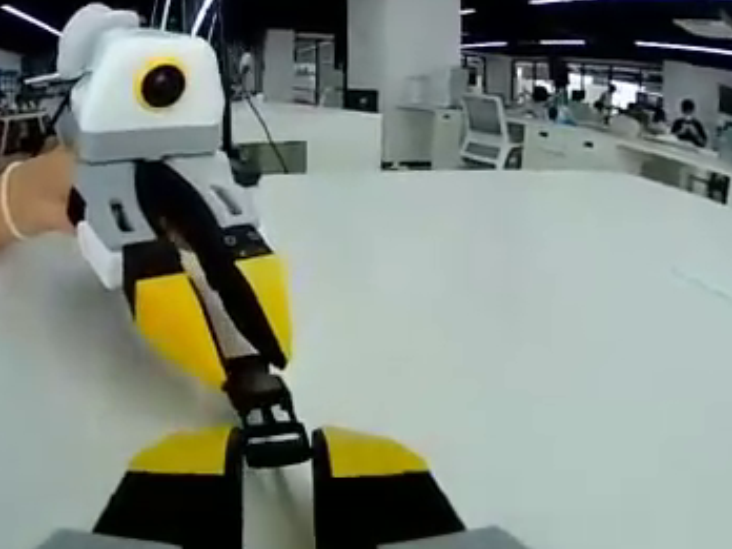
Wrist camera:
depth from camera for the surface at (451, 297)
26.1 centimeters
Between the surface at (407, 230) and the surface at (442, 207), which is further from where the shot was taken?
the surface at (442, 207)
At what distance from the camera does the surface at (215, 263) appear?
17.5 centimeters
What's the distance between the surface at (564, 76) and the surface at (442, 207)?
566.2 centimeters
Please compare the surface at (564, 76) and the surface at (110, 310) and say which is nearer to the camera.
the surface at (110, 310)
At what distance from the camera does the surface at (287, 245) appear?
33.0 centimeters
